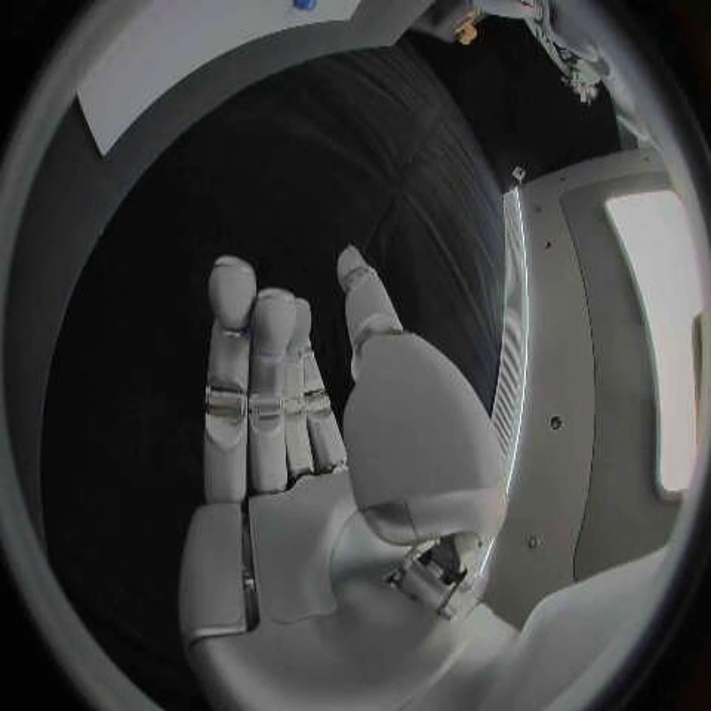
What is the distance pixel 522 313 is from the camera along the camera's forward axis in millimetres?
1492

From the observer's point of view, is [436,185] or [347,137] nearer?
[347,137]

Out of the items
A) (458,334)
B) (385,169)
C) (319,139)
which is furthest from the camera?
(458,334)

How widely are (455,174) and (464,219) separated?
0.342m

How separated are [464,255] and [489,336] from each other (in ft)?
1.807

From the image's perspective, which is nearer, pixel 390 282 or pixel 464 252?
pixel 390 282

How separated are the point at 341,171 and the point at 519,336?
1825mm

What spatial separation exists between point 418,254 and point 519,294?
1.564m

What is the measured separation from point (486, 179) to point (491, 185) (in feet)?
0.482

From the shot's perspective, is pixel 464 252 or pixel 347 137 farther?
pixel 464 252

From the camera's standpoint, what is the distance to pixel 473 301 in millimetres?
1177

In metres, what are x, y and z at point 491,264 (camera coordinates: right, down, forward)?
(1.250, -0.637, 1.429)

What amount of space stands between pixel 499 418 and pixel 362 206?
1534 mm

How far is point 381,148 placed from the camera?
0.777 metres

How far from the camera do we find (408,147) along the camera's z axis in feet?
2.922

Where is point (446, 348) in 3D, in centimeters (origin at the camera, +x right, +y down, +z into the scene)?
(50.7, -2.4, 96.6)

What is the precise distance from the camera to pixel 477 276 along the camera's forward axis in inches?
49.01

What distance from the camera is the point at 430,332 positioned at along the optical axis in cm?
90.5

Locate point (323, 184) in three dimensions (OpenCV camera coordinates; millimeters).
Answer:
(-91, -482, 605)

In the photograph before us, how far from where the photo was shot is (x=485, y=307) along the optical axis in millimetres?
1288

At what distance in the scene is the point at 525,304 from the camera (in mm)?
1502

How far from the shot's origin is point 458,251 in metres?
1.102

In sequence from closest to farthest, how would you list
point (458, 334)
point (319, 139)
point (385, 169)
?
1. point (319, 139)
2. point (385, 169)
3. point (458, 334)
